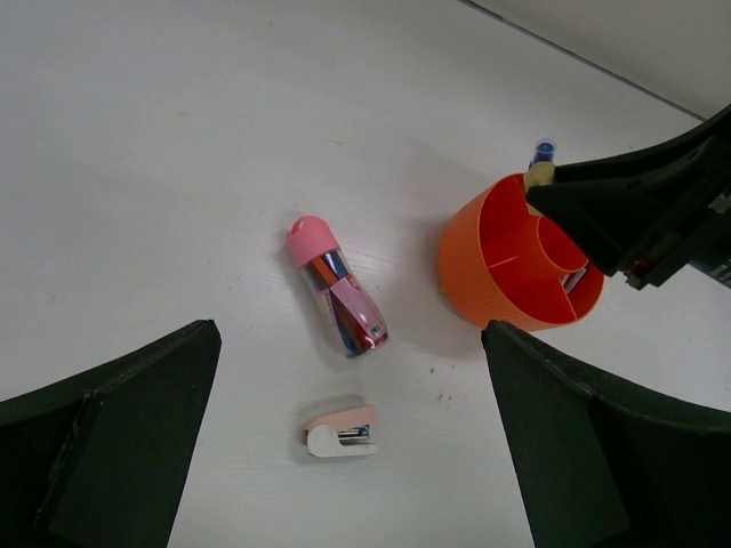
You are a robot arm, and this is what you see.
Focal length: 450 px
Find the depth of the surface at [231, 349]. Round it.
37cm
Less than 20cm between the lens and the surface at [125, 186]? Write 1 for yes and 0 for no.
0
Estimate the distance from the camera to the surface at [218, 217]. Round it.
40cm
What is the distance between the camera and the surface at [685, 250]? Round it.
24cm
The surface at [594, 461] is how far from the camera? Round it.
8cm
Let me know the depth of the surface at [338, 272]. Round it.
39cm
